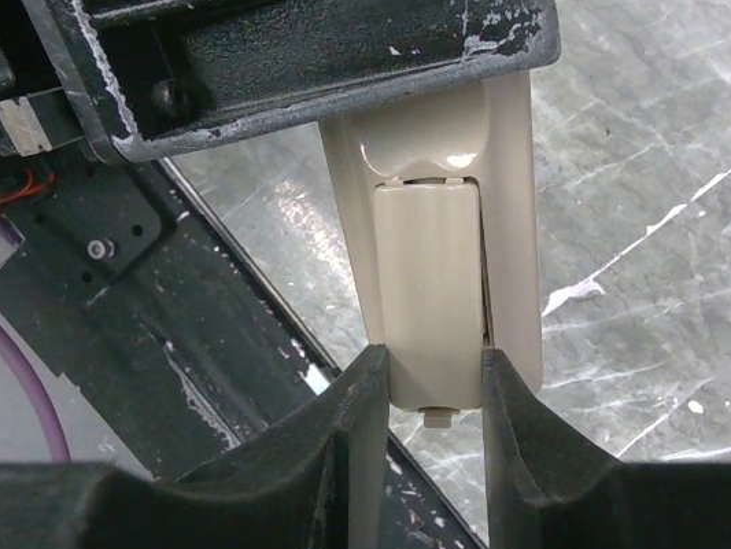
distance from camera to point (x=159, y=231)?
0.333 meters
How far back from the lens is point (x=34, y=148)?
0.112 meters
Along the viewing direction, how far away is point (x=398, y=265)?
0.137 meters
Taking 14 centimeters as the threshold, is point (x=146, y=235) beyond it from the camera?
Yes
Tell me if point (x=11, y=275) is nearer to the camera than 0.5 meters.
Yes
